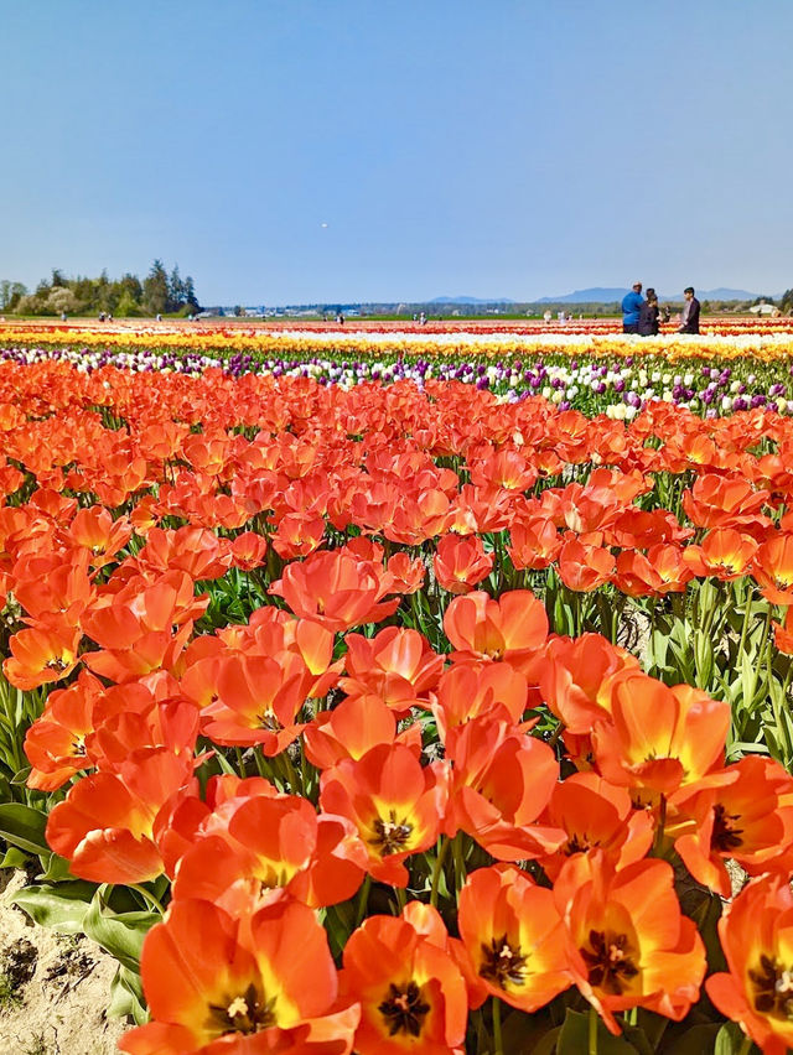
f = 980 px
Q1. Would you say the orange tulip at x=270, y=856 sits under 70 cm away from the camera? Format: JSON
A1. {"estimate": true}

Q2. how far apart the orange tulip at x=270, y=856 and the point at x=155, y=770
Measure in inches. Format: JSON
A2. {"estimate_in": 3.4}

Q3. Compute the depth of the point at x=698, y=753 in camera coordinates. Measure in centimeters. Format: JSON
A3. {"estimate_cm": 54.4}

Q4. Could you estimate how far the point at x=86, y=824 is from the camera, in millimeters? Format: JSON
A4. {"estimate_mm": 542}

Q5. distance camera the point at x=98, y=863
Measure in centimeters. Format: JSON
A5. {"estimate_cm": 53.1}

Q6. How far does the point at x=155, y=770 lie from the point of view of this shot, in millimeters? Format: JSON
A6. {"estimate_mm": 528}

